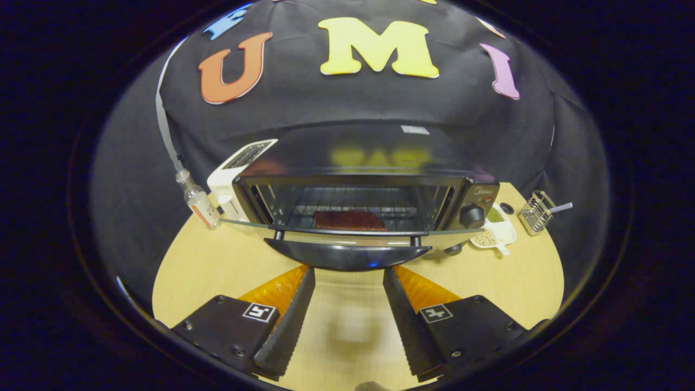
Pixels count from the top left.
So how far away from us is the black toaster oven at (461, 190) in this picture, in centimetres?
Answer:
17.2 centimetres
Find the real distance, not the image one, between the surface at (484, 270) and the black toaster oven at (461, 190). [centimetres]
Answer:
22.9 centimetres
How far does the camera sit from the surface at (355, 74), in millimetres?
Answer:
372 millimetres
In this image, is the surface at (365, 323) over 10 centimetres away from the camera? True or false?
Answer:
true
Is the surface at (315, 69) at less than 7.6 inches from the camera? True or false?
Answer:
false
